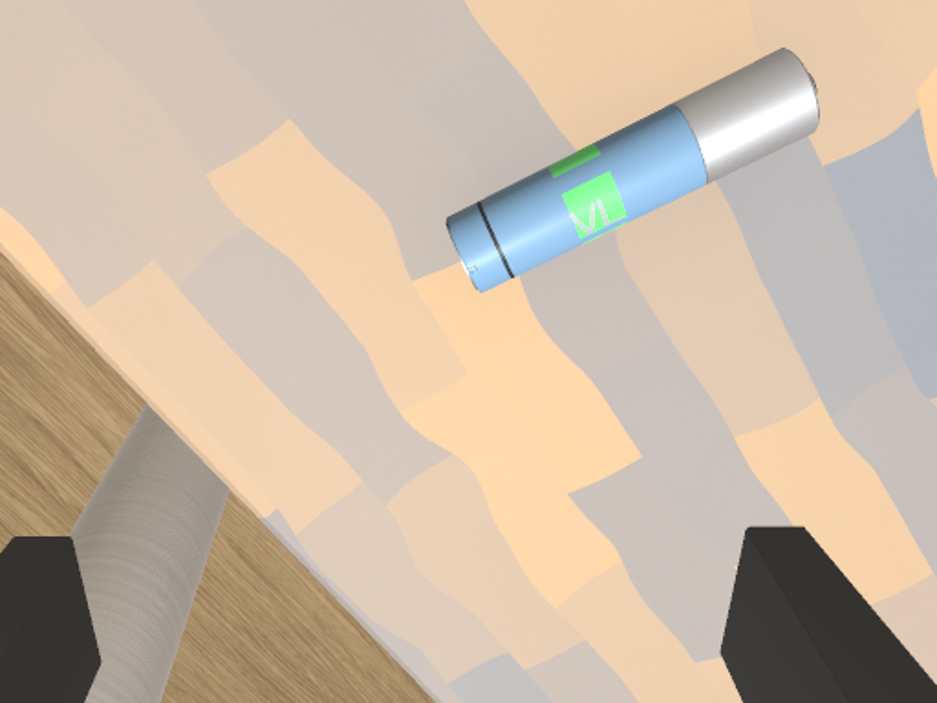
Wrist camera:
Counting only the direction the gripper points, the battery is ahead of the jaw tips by 21 mm.
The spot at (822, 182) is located 75 mm from the end effector's fingertips.
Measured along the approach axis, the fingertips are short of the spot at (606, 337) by 31 mm.
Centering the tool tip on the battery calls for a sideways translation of 27 mm to the right.
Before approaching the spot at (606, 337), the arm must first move 28 mm to the right and 20 mm up.
